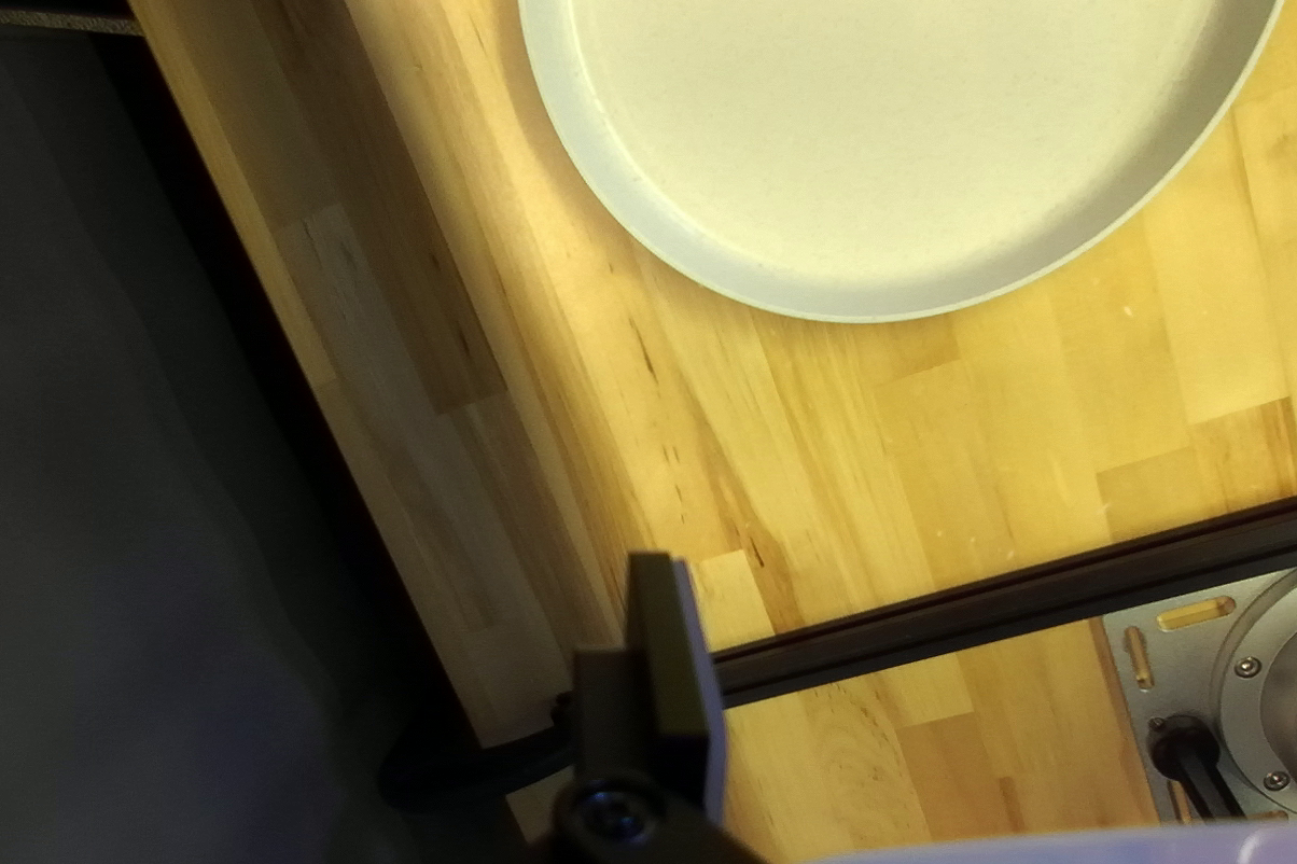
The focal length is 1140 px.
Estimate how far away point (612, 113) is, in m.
0.429
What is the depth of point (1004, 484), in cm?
45.8
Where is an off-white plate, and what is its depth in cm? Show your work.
Pixel: (865, 153)
Opposite edges: (572, 157), (1187, 157)
Apparent size = 1187 - 572 = 615 px
Physical size ≈ 21.4 cm
Depth = focal length × physical size / apparent size = 1140 × 21.4 / 615 = 39.7 cm
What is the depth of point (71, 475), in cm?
50.5
